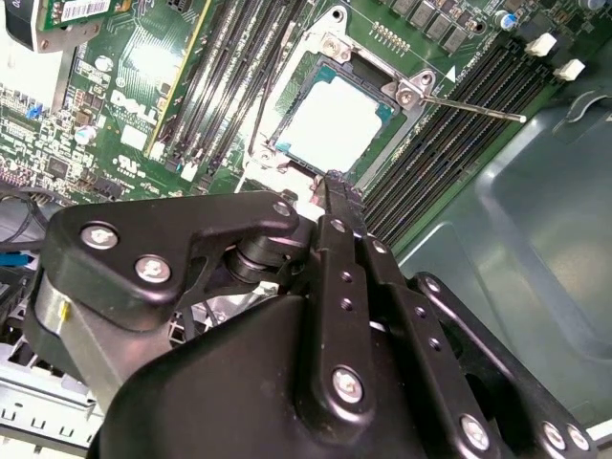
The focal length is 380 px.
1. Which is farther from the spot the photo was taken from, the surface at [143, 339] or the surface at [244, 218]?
The surface at [244, 218].
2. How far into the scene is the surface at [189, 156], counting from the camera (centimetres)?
About 21.8 centimeters.
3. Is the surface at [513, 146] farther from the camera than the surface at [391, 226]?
No.
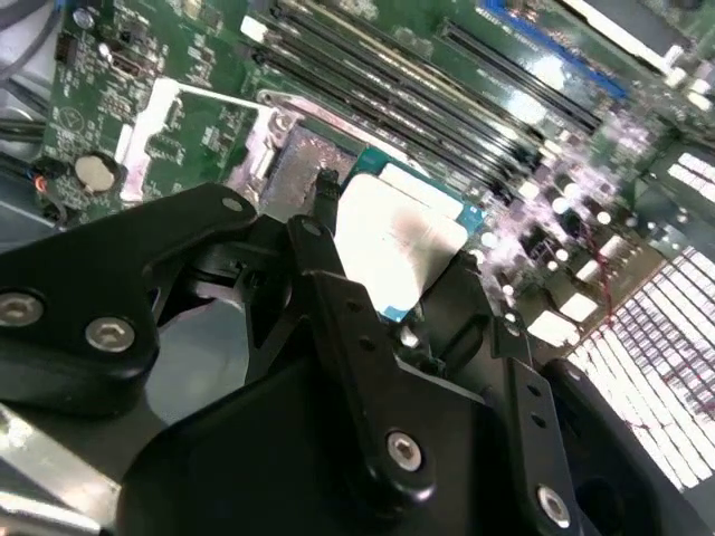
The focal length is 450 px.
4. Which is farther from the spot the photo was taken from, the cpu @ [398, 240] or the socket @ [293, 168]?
The socket.
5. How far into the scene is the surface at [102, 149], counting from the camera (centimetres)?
About 23.3 centimeters.
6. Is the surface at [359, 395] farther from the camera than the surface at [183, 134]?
No.
